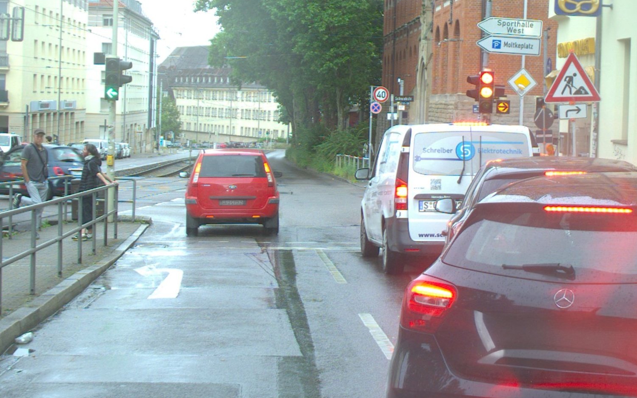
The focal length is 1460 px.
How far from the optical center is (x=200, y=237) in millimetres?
24856

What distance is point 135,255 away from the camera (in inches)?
824

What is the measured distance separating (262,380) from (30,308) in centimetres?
423

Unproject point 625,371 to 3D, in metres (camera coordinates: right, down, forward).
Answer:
(1.16, 0.65, 5.52)

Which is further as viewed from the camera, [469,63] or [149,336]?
[469,63]

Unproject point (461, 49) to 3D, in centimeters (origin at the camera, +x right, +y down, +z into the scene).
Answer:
(577, -598, 5859)

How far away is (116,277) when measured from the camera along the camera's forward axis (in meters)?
16.9

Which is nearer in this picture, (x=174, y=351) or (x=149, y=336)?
(x=174, y=351)

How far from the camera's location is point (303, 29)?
76.7m

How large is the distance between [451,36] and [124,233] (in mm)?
40846

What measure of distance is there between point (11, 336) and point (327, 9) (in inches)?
2642

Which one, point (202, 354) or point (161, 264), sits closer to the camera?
point (202, 354)

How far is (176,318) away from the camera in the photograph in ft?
42.6

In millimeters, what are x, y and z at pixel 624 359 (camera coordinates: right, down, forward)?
(1159, 607, 5541)

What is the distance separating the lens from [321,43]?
76882 millimetres

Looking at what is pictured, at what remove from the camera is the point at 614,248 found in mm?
5608

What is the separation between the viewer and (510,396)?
18.5 ft

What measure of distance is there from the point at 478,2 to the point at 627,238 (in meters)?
49.4

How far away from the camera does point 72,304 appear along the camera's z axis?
1372 cm

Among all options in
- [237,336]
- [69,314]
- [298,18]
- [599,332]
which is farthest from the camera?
[298,18]

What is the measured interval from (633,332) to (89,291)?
10.2 metres

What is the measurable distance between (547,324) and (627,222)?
0.50m

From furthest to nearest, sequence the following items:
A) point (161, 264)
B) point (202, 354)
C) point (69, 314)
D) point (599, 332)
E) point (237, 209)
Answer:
1. point (237, 209)
2. point (161, 264)
3. point (69, 314)
4. point (202, 354)
5. point (599, 332)
